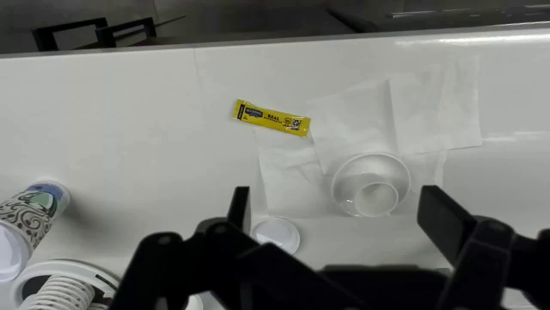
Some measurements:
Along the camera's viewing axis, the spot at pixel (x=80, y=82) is 44 centimeters out.
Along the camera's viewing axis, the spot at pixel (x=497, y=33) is 39 centimeters out.
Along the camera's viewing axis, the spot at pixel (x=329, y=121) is 45 centimeters out.
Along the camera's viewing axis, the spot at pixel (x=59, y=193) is 51 centimeters out.
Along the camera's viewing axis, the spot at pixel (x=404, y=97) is 43 centimeters out.
